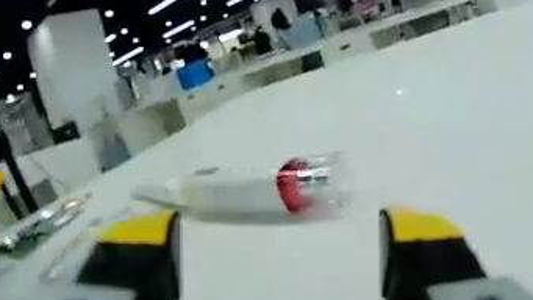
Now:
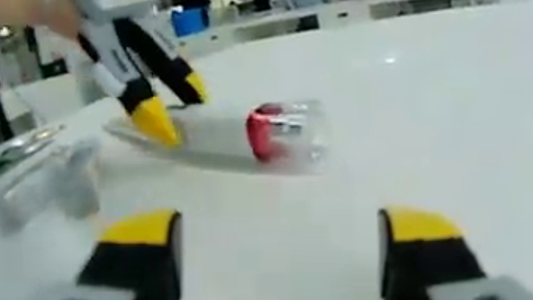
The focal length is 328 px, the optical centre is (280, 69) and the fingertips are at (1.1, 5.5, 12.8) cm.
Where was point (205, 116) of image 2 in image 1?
[236, 178]
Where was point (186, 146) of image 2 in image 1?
[221, 207]
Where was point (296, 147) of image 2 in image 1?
[324, 196]
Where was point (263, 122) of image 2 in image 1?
[292, 178]
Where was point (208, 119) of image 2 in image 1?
[240, 180]
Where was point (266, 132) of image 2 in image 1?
[295, 186]
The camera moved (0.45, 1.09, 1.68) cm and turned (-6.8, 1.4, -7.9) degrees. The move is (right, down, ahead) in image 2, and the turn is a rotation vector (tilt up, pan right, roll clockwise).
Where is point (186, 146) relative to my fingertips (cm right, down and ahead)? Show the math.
In image 1: (221, 207)
Lens distortion: too large to triangulate
Depth ≈ 26.0 cm
Right of the camera ≈ -7.8 cm
Down from the camera ≈ 6.4 cm
From the fingertips = (right, down, depth) - fingertips = (-7.8, 6.4, 26.0) - (1.1, 5.5, 12.8) = (-8.9, 0.9, 13.2) cm
Between the fingers? no
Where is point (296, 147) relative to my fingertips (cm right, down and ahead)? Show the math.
In image 1: (324, 196)
Lens distortion: small
Without the rotation = (324, 196) rotated by (6.8, -1.4, 7.9) degrees = (300, 157)
Disparity in y = 157 - 147 = 10 px
Pixels from centre = 157 - 69 = 88 px
Depth = (focal length × move down - pixels from centre × move ahead) / disparity = (328 × 1.09 - 88 × 1.68) / 10 = (357.52 - 147.84) / 10 = 209.68 / 10 = 21.0 cm
Right of the camera = (x - centre x) × depth / focal length = (296 - 280) × 21.0 / 328 = 1.0 cm
Down from the camera = (y - centre y) × depth / focal length = (147 - 69) × 21.0 / 328 = 5.0 cm
From the fingertips = (right, down, depth) - fingertips = (1.0, 5.0, 21.0) - (1.1, 5.5, 12.8) = (-0.1, -0.5, 8.2) cm
Between the fingers? no
